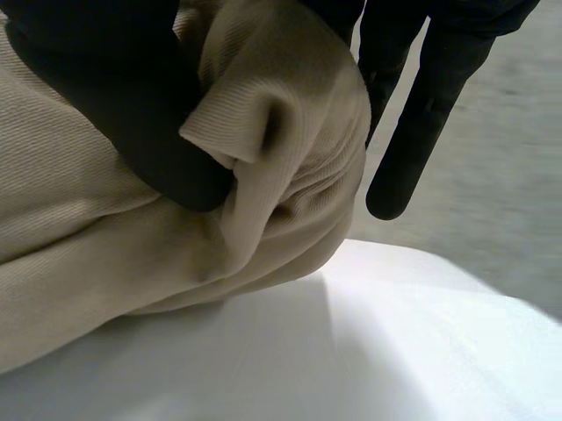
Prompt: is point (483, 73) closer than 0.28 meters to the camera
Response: no

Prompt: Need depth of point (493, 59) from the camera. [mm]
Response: Close to 478 millimeters.

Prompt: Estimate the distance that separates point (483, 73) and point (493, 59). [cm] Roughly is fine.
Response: It comes to 2 centimeters.

